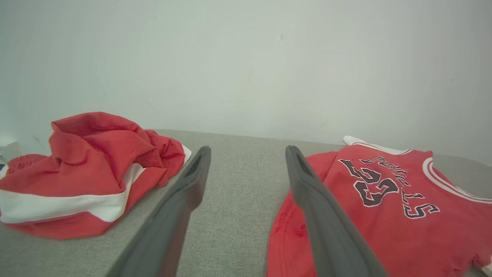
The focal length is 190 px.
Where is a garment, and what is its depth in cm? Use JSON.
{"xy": [70, 191], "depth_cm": 18.2}
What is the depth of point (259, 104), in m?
0.60
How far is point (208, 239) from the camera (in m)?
0.21
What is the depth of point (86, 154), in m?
0.20
